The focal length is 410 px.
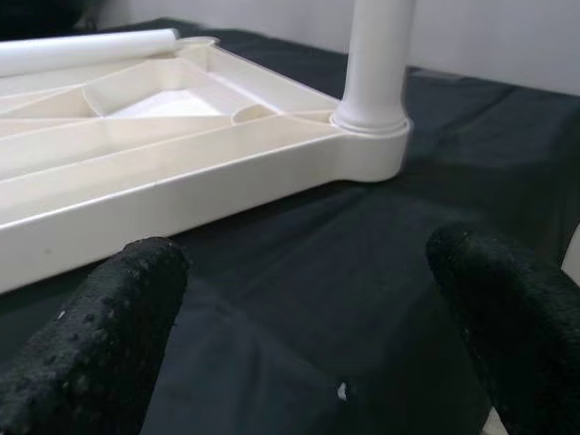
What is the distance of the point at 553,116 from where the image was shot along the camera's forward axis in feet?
1.215

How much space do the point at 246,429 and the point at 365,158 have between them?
16.5cm

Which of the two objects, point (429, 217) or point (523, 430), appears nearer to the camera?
point (523, 430)

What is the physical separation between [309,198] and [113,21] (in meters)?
0.942

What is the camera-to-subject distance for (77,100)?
0.318 metres

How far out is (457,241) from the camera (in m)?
0.091

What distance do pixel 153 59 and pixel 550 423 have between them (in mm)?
443

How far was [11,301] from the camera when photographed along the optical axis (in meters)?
0.170

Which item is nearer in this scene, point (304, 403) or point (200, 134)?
point (304, 403)

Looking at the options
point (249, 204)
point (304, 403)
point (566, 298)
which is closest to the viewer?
point (566, 298)

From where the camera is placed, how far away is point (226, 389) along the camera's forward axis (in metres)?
0.138

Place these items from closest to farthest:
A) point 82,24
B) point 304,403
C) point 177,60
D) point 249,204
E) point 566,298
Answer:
point 566,298, point 304,403, point 249,204, point 177,60, point 82,24

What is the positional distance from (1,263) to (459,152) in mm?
293

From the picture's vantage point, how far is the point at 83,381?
0.055 m

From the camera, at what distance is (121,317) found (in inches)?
2.50

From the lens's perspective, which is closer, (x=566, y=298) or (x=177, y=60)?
(x=566, y=298)

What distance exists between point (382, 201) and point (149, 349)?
0.185 meters

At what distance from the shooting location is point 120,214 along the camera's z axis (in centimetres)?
18.0

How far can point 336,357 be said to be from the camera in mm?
151

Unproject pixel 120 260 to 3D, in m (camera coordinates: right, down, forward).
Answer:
(-0.034, 0.009, 0.078)

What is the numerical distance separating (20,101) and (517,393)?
1.221 ft

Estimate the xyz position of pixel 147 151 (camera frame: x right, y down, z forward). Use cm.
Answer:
(-8.1, -3.7, 22.2)

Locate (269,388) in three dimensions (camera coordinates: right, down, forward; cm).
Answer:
(-0.7, 6.1, 13.9)
